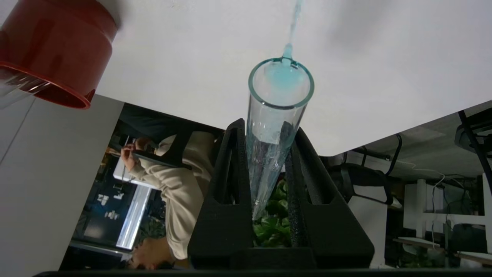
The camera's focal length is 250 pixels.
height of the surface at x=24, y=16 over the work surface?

4.9 centimeters

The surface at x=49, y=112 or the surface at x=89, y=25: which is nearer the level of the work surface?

the surface at x=89, y=25

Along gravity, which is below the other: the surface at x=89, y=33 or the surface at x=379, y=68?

the surface at x=379, y=68

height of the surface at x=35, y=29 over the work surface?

5.8 centimeters

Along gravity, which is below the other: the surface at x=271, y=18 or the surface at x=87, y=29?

the surface at x=271, y=18

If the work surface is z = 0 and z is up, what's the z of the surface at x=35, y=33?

6.1 centimeters

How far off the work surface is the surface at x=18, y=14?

4.9 centimeters

